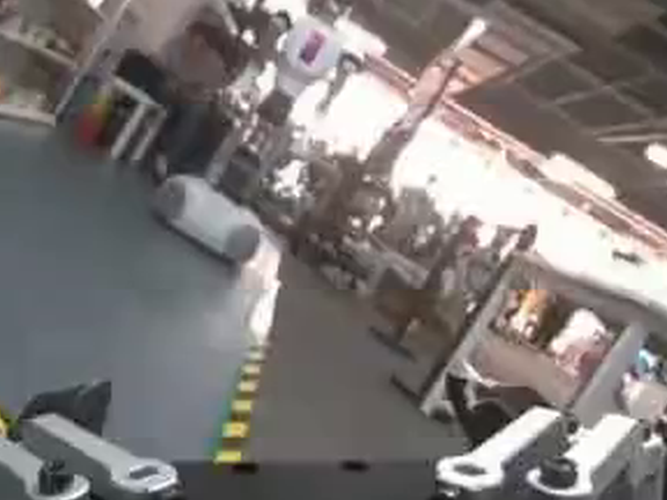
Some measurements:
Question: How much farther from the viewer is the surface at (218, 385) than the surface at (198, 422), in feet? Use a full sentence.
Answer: The distance from the camera to the surface at (218, 385) exceeds that to the surface at (198, 422) by 1.2 feet.

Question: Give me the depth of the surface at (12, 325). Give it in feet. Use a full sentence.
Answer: The depth of the surface at (12, 325) is 5.5 feet.

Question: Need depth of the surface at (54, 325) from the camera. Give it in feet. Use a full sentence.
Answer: The depth at the surface at (54, 325) is 6.0 feet.

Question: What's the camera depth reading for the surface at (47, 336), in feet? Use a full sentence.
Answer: The depth of the surface at (47, 336) is 5.6 feet.

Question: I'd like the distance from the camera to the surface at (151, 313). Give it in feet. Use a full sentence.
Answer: The camera sees the surface at (151, 313) at a depth of 8.1 feet.

